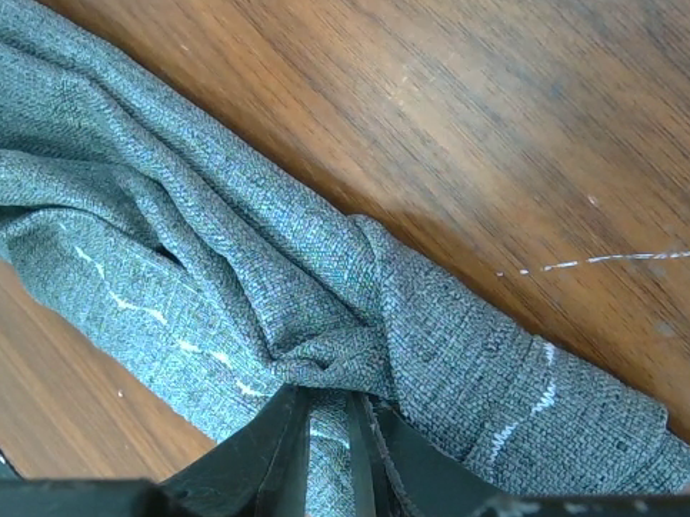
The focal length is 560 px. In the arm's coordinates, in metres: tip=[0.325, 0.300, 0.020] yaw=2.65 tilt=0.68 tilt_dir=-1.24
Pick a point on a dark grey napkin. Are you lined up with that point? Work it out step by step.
Dark grey napkin: at (26, 146)
Spot straight below the gripper: (350, 368)
Error right in the picture: about -0.099 m
Error up in the picture: about 0.056 m
Picture right, in the arm's axes = (cos(yaw), sin(yaw)) = (cos(2.65), sin(2.65)) = (-0.882, 0.472)
Picture up, in the arm's axes = (-sin(yaw), cos(yaw)) = (-0.472, -0.882)
Move = error right * picture right + error up * picture up = -0.099 * (-0.882, 0.472) + 0.056 * (-0.472, -0.882) = (0.061, -0.096) m
New position = tip + move = (0.325, 0.300) + (0.061, -0.096) = (0.386, 0.204) m
Distance to move = sqrt(0.061^2 + (-0.096)^2) = 0.114 m
Lined up (within 0.02 m)? 0.114 >= 0.02, so no
